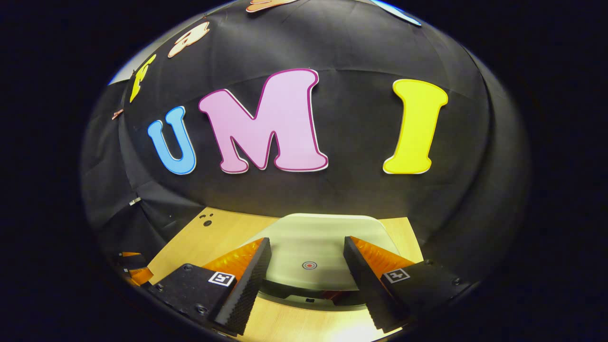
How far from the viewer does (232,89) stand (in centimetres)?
30.1

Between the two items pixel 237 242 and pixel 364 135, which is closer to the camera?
pixel 364 135

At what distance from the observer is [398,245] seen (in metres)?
0.419

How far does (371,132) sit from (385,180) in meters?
0.171

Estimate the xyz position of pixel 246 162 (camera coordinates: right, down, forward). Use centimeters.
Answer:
(-17.3, -4.6, 43.7)

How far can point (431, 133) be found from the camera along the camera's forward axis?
0.895 ft

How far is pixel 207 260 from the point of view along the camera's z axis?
0.426 metres

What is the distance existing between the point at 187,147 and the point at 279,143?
370 mm

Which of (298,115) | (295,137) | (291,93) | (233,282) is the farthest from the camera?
(295,137)

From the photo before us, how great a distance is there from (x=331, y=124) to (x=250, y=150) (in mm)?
234

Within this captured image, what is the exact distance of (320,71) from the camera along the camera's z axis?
0.836 ft

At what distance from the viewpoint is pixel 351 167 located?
0.393 m

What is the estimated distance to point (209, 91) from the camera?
307 millimetres

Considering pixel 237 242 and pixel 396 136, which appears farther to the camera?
pixel 237 242

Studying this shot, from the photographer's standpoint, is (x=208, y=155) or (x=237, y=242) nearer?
(x=208, y=155)

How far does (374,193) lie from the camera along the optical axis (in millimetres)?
436

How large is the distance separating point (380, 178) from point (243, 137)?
1.314 ft

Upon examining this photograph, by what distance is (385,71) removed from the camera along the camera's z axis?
220mm

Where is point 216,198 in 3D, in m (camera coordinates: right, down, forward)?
(-0.405, 0.119, 0.620)

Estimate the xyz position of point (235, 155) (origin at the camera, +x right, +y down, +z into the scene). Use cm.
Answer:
(-20.6, -7.2, 42.4)

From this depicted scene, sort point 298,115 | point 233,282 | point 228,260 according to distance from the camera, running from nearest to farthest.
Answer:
point 233,282
point 228,260
point 298,115

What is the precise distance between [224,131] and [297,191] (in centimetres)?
30.8

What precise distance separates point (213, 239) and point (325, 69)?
796mm
